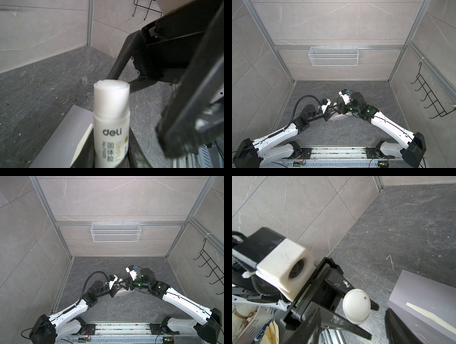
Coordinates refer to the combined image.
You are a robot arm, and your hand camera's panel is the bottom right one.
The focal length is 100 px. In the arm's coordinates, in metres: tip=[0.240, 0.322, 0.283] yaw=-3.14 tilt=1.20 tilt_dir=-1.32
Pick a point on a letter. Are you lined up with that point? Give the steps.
Letter: pixel (436, 320)
Going straight down, the gripper lands at: (352, 312)
Offset right in the image: about 0.086 m
Offset up in the image: about 0.013 m (as if seen from straight overhead; perspective puts the point's pixel below the landing spot)
Image right, in the arm's axes = (cos(yaw), sin(yaw)) = (cos(-3.14), sin(-3.14)) = (-1.000, -0.002)
Image up, in the arm's axes = (-sin(yaw), cos(yaw)) = (0.002, -1.000)
Move = offset right * image right + offset up * image up = 0.086 * (-1.000, -0.002) + 0.013 * (0.002, -1.000) = (-0.086, -0.013) m
Goal = tip + move = (0.240, 0.322) + (-0.086, -0.013) = (0.154, 0.309) m
Length of the move = sqrt((-0.086)^2 + (-0.013)^2) = 0.087 m
Lined up (within 0.02 m)? 0.087 >= 0.02, so no
